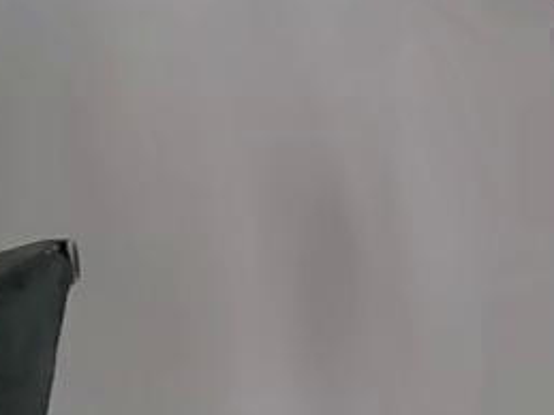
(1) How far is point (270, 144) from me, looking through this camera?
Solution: 21.1 cm
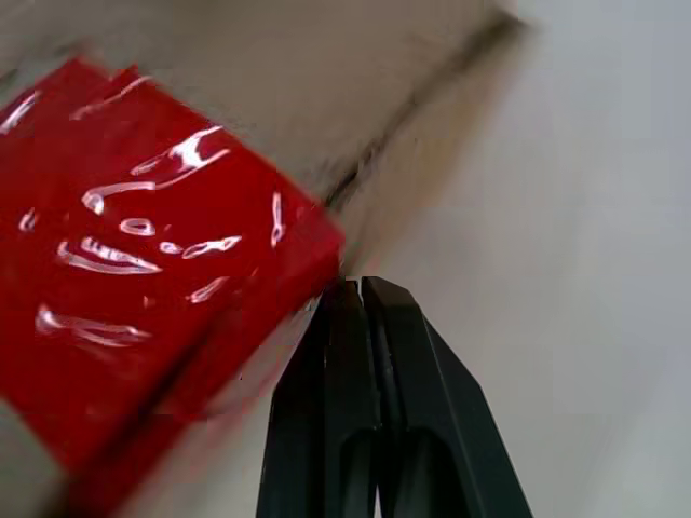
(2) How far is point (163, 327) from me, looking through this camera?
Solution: 6.5 cm
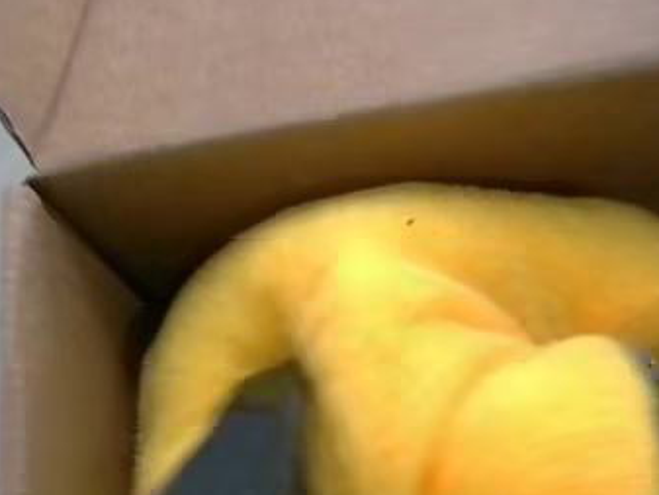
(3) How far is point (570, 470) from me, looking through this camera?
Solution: 6.1 cm
